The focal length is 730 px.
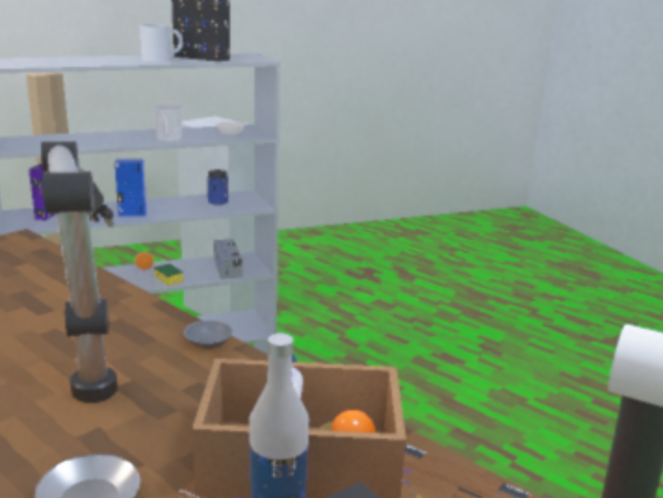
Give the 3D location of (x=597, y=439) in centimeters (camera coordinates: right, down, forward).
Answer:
(91.8, 66.1, 257.4)

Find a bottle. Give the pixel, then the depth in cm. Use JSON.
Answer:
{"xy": [279, 456], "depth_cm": 91.4}

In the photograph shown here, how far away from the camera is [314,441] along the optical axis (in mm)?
1021

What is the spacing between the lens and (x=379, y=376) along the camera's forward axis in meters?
1.198

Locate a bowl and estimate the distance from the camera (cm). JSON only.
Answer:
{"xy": [208, 333], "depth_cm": 152.3}

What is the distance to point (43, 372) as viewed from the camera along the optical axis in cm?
136.3

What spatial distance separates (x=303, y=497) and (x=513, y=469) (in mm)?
1609

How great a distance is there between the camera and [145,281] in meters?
2.462

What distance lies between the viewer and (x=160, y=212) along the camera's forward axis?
94.34 inches

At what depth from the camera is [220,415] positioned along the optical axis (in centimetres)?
120.5

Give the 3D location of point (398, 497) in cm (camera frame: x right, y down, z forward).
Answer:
(9.6, 35.9, 105.4)

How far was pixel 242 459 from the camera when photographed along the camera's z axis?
3.395 feet

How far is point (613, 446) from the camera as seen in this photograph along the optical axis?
0.777 metres
